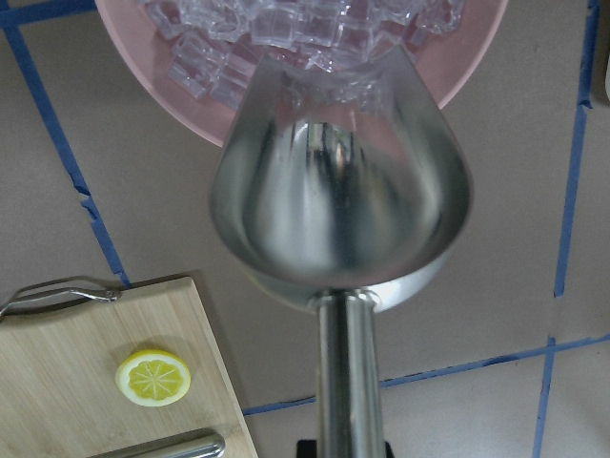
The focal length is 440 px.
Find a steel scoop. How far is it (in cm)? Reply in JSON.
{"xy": [339, 199], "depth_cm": 12.4}
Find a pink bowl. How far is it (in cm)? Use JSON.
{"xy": [450, 57], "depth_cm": 24.5}
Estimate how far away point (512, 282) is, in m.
0.428
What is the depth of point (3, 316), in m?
0.378
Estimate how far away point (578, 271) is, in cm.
43.1
